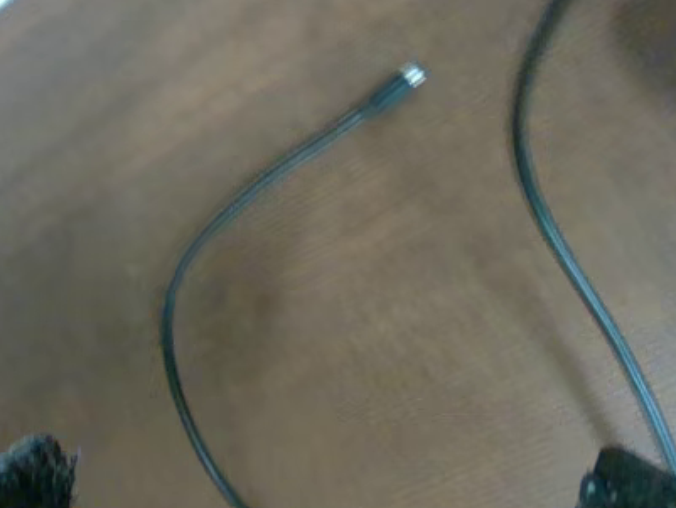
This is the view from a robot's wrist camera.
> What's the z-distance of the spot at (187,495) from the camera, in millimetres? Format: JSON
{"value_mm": 258}
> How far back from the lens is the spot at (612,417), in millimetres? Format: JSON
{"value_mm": 214}
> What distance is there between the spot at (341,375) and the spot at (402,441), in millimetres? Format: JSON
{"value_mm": 39}
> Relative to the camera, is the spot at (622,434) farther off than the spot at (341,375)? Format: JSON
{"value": false}
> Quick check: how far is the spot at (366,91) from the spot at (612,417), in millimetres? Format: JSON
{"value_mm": 177}
